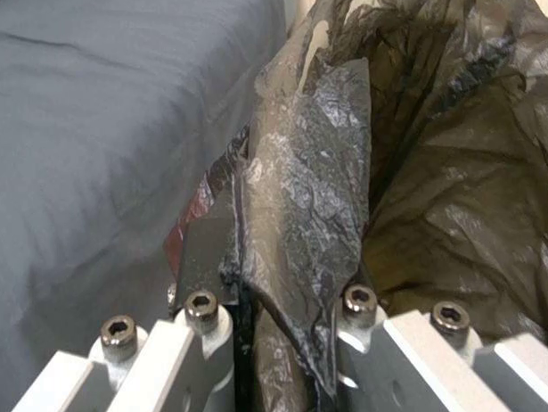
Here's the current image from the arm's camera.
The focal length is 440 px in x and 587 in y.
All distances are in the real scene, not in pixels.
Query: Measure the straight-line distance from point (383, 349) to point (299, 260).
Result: Roughly 28 millimetres
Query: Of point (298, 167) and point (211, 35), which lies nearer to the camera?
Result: Point (298, 167)
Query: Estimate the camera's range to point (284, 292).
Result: Roughly 108 millimetres
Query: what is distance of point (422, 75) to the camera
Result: Roughly 174 millimetres
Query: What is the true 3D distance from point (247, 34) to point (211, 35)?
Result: Roughly 77 millimetres
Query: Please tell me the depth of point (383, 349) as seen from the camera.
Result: Roughly 91 millimetres
